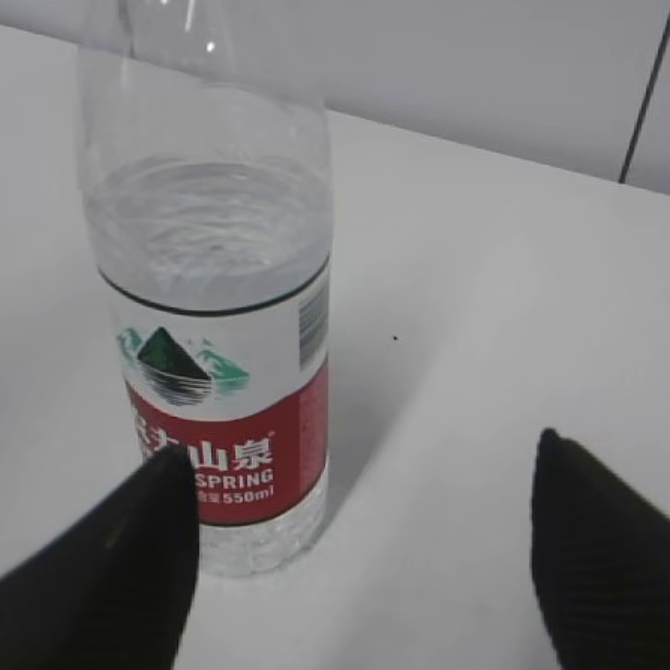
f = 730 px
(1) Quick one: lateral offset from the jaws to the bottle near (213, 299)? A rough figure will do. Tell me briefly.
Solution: 4 cm left.
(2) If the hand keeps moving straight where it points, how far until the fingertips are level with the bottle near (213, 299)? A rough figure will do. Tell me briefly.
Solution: About 6 cm.
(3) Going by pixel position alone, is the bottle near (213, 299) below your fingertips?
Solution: No.
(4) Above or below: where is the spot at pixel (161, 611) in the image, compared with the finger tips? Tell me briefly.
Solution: In the image, the spot at pixel (161, 611) is below the finger tips.
